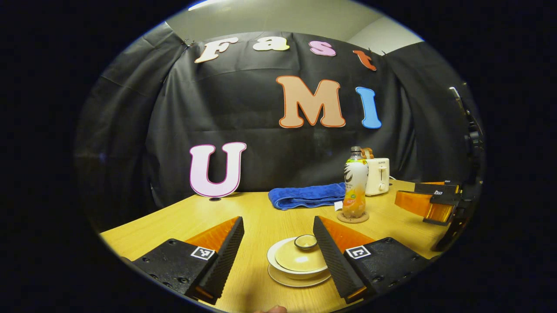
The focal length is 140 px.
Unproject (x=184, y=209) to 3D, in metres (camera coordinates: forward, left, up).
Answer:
(0.372, 0.316, -0.194)

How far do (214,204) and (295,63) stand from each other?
0.895m

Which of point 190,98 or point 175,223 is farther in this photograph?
point 190,98

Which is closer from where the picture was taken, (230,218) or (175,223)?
(175,223)

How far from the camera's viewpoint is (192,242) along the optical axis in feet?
0.244

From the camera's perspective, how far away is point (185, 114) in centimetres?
58.5

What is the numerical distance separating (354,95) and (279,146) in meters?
0.561

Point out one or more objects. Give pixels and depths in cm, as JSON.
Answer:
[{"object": "lidded teacup", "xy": [300, 260], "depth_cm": 11.2}, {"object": "table", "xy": [182, 217], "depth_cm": 30.9}]

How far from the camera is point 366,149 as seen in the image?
1.656 ft

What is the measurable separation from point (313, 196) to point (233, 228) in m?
0.393

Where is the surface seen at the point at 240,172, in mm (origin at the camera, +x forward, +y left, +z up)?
(660, 176, -71)

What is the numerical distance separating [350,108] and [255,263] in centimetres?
82.2

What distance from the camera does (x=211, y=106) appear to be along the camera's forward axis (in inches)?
24.54

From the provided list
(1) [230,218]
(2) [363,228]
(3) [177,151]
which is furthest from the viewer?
(3) [177,151]

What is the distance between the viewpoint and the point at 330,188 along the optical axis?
20.85 inches

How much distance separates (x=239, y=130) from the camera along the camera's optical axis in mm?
645

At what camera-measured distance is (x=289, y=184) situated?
0.672 meters

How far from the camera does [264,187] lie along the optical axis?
669 mm
